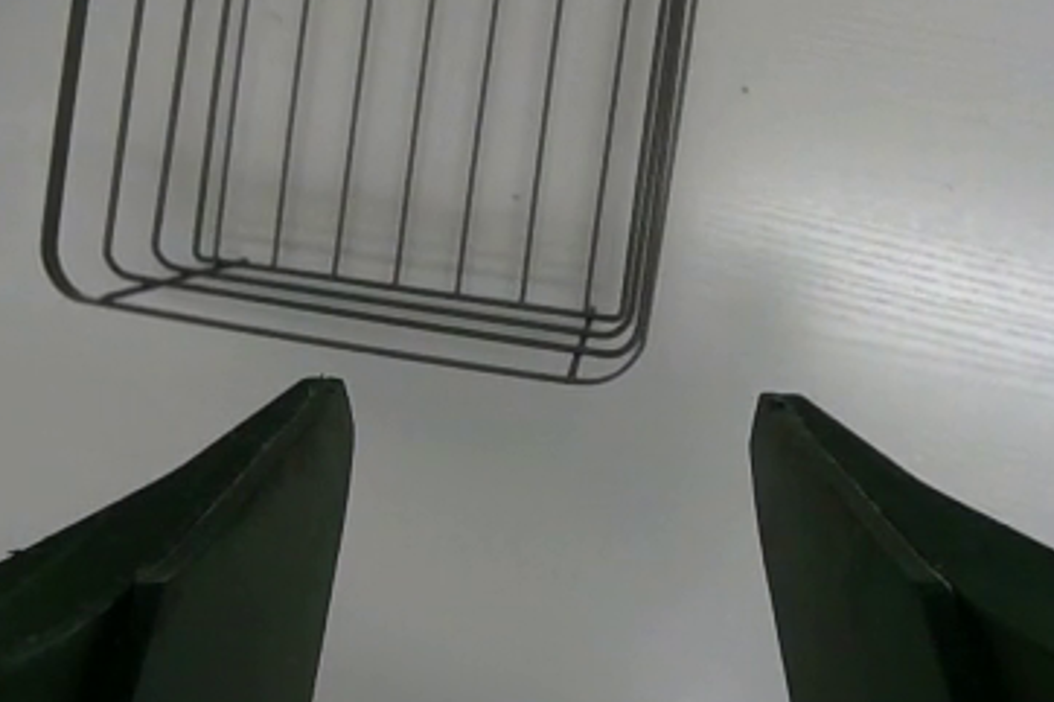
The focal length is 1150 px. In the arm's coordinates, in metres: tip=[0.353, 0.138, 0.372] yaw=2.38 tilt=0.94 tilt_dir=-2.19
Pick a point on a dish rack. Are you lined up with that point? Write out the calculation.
Dish rack: at (362, 117)
Where the gripper would land if lowered straight down: (705, 350)
Error right in the picture ≈ -0.161 m
Error up in the picture ≈ 0.111 m
Picture right, in the arm's axes = (cos(yaw), sin(yaw)) = (cos(2.38), sin(2.38)) = (-0.724, 0.690)
Picture up, in the arm's axes = (-sin(yaw), cos(yaw)) = (-0.690, -0.724)
Move = error right × picture right + error up × picture up = -0.161 × (-0.724, 0.690) + 0.111 × (-0.690, -0.724) = (0.040, -0.191) m
Target = tip + move = (0.353, 0.138) + (0.040, -0.191) = (0.393, -0.053) m
Distance to move = √(0.040² + (-0.191)²) = 0.195 m
Lined up (within 0.02 m)? 0.195 ≥ 0.02, so no
